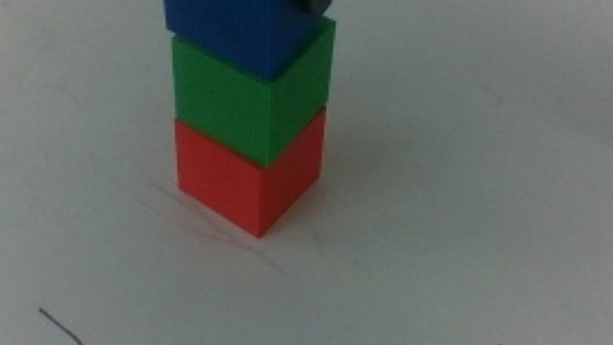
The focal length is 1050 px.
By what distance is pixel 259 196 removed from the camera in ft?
1.558

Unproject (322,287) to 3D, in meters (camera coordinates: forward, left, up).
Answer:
(0.485, -0.007, -0.053)

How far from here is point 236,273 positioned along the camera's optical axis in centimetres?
48.6

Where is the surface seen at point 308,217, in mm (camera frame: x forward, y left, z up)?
(511, -1, -22)

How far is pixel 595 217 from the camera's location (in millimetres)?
529

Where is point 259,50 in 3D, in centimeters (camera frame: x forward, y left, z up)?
(39.8, 1.8, 4.6)

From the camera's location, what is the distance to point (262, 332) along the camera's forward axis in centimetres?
46.7

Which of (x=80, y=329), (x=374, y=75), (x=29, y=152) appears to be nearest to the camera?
(x=80, y=329)

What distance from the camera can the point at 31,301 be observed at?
0.469m

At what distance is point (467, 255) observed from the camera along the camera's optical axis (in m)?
0.505

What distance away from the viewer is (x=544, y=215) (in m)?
0.526

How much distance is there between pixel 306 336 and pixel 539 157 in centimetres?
16.7

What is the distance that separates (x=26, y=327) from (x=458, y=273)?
198 mm

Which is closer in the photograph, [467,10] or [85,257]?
[85,257]

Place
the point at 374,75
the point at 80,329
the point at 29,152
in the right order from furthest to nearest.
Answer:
the point at 374,75 → the point at 29,152 → the point at 80,329

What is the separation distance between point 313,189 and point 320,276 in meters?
0.051

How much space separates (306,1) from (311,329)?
0.523 feet

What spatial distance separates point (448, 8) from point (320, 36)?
0.711 ft

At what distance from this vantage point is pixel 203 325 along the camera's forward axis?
467 millimetres

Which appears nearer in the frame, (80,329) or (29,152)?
(80,329)

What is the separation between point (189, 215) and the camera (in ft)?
1.655

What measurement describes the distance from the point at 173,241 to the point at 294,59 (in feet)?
0.407
